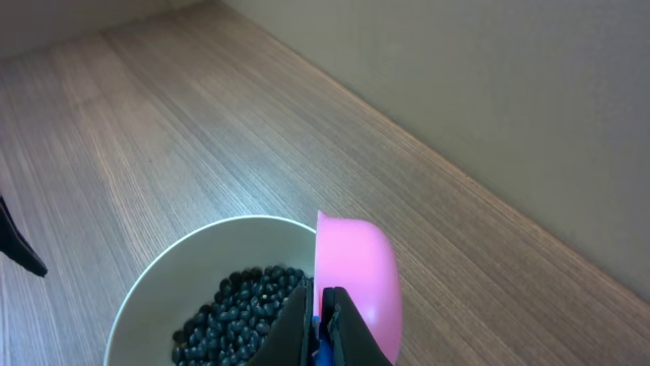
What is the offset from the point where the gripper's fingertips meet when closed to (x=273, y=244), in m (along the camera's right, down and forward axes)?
(-0.040, 0.017, 0.181)

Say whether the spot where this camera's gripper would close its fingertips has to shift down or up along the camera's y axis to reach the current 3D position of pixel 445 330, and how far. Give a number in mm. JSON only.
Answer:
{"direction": "down", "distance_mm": 102}

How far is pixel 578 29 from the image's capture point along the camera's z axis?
25.9 centimetres

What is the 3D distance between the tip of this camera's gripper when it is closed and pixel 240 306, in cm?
19.3

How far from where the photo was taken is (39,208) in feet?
1.31

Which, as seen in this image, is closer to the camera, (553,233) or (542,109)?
(542,109)

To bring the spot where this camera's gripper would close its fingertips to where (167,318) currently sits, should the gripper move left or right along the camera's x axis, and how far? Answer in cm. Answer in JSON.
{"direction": "left", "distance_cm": 11.7}

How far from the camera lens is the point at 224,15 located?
731mm

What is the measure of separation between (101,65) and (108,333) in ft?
1.69

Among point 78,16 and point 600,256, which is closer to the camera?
point 600,256

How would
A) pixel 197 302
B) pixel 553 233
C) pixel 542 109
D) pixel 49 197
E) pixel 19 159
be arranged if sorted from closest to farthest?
pixel 197 302 < pixel 542 109 < pixel 553 233 < pixel 49 197 < pixel 19 159

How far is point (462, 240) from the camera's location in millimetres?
359

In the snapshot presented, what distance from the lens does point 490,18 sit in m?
0.31

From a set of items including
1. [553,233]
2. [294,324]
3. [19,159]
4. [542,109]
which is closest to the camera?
[294,324]

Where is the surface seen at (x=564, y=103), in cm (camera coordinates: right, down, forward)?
(21.8, -7.1, 29.3)

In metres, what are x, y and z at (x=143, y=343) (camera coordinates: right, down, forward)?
(-0.124, 0.112, 0.228)

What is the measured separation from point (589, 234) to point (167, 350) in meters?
0.40

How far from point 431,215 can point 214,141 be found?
30.8cm

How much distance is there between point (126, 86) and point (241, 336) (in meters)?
0.50

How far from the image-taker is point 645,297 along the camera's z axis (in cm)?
31.4

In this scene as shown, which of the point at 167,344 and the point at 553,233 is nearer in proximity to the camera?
the point at 167,344

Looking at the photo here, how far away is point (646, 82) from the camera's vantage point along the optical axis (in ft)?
0.80

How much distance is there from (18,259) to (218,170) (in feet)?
0.80

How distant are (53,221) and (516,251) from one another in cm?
52.8

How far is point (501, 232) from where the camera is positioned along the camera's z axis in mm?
365

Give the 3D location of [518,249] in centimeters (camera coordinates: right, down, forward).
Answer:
(21.1, 7.2, 35.1)

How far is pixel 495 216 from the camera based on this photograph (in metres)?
0.38
